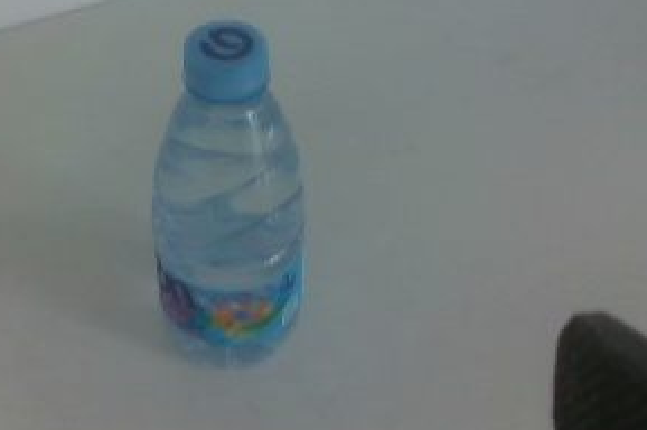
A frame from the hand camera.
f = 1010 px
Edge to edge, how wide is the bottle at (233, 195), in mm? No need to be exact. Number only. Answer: 64
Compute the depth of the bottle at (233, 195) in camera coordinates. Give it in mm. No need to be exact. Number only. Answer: 403
